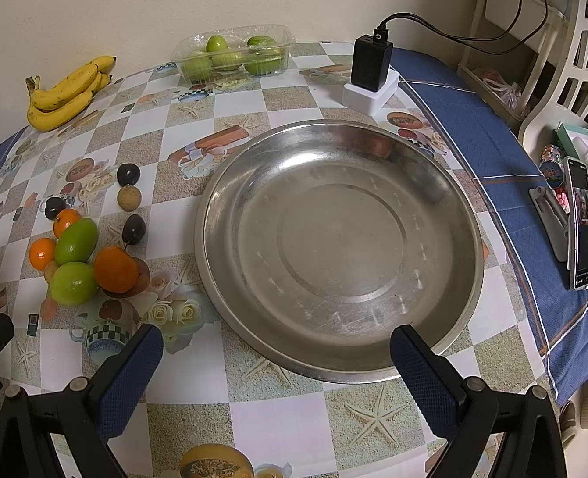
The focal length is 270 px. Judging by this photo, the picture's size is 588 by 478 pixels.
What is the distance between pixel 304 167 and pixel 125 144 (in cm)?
23.6

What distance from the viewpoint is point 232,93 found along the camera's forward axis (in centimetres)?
33.2

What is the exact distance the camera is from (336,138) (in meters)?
0.26

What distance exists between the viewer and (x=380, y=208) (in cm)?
24.1

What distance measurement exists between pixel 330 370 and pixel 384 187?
0.18 meters

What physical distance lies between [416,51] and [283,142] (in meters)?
0.51

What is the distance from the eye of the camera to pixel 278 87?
34.2 cm

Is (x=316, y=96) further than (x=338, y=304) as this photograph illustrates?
Yes

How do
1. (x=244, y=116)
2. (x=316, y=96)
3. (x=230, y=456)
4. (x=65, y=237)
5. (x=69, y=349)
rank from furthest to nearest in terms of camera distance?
(x=316, y=96) > (x=244, y=116) > (x=65, y=237) > (x=69, y=349) > (x=230, y=456)

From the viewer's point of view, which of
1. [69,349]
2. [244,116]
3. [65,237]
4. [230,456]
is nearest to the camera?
[230,456]

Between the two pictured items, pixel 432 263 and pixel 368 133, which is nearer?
pixel 432 263

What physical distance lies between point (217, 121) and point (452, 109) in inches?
14.12

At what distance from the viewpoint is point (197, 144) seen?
27.9cm

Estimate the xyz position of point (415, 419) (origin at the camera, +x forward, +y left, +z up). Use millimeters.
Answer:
(151, -92, -130)

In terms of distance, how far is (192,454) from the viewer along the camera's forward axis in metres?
0.13

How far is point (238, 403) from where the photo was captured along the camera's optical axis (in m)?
0.16

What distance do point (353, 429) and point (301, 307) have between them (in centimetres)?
10.0

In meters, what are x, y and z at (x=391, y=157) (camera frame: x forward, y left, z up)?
(0.253, -0.100, 0.083)

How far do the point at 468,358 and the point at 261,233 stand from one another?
0.21 meters

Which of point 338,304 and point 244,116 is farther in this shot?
point 244,116

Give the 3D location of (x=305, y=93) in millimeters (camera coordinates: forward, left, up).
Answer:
(335, -19, 202)

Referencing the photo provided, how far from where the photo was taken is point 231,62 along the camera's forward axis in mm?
321

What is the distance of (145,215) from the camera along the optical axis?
234mm
